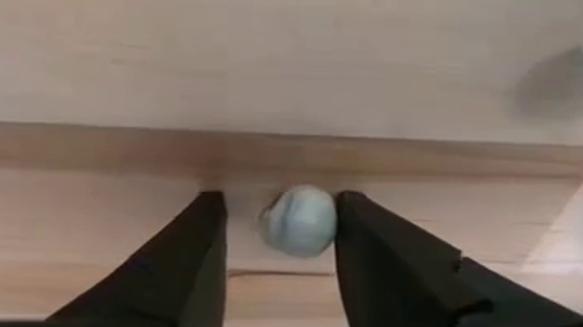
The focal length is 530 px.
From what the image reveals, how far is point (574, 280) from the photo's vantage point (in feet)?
0.462

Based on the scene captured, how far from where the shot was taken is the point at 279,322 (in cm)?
14.8

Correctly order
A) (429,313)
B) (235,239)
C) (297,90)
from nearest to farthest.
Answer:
(429,313) → (297,90) → (235,239)

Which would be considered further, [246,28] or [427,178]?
[427,178]

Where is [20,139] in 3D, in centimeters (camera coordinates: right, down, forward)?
(-5.0, -0.4, 9.2)

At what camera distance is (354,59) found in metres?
0.086

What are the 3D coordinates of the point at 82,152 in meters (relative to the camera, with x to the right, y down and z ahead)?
(-0.039, -0.002, 0.096)

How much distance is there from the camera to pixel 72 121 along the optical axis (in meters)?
0.090

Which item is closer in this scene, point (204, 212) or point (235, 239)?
point (204, 212)

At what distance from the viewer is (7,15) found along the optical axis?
0.243 ft

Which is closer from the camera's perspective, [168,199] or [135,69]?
[135,69]

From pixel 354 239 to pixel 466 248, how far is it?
4.5 centimetres

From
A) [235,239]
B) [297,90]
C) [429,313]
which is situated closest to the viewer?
[429,313]

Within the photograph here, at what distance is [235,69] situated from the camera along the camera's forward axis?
85mm

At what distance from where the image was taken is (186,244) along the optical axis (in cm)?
7.9

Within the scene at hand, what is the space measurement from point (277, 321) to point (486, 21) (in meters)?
0.098

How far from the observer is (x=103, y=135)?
93mm

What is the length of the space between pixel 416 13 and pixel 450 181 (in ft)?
0.136

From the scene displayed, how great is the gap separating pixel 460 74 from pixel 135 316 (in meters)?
0.064

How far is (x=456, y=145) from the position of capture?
0.337 ft

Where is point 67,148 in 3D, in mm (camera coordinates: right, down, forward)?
(-42, -3, 95)

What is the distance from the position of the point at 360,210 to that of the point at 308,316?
61 millimetres
